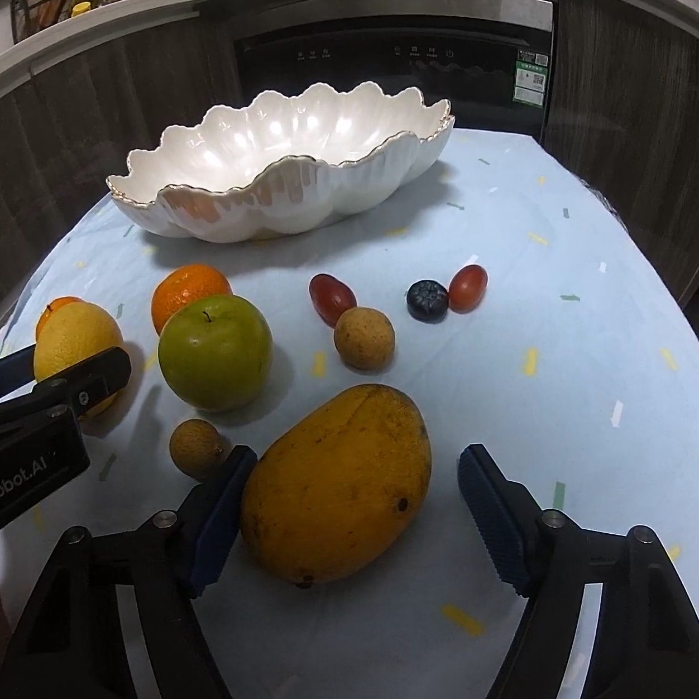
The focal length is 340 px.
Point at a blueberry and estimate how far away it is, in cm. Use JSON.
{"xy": [427, 300], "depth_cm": 16.0}
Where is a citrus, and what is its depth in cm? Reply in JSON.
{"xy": [73, 335], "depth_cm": 11.7}
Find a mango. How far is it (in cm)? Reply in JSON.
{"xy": [338, 480], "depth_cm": 8.7}
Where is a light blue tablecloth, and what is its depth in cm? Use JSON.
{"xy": [575, 363], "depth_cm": 14.1}
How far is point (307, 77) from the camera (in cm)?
46.6
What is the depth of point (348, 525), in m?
0.082
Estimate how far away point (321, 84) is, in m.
0.300
